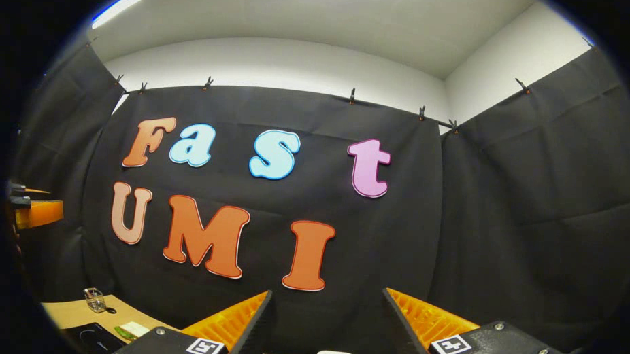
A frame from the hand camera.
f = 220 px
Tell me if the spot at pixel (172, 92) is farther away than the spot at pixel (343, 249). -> yes
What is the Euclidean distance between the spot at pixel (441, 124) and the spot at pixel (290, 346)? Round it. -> roughly 1.34 meters
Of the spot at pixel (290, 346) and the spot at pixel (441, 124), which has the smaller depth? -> the spot at pixel (290, 346)
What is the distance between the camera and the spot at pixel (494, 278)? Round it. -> roughly 0.49 meters
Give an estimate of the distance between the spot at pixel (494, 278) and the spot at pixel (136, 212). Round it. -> roughly 1.43 meters
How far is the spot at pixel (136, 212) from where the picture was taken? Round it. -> roughly 0.74 meters
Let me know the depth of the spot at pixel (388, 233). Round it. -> roughly 0.78 meters
